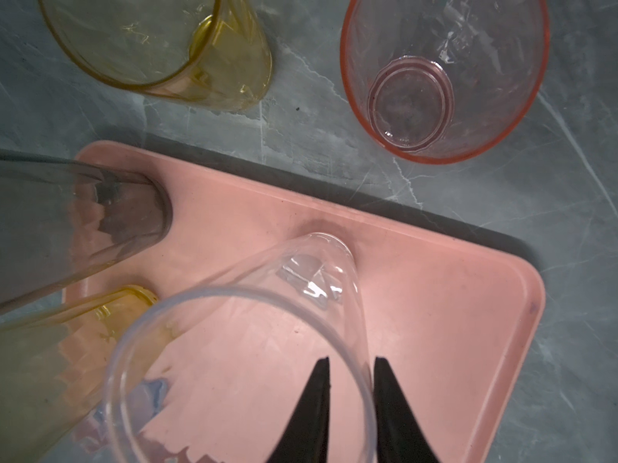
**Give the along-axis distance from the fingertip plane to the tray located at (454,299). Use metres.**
0.100

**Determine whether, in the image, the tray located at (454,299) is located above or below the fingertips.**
above

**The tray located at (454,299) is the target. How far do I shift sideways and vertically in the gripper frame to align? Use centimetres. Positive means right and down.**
[+8.8, +6.0]

